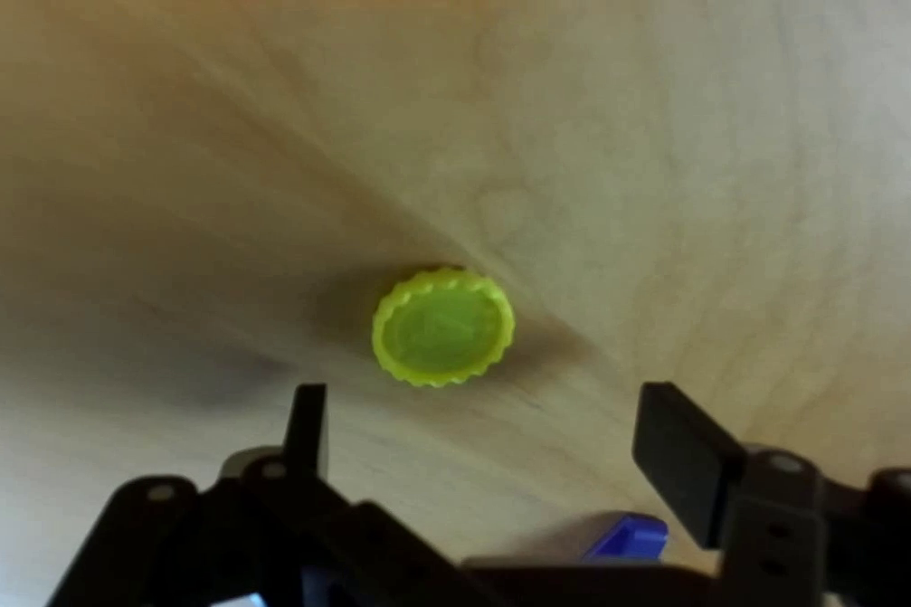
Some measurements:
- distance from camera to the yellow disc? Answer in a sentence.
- The depth at the yellow disc is 15.0 cm.
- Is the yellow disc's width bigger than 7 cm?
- no
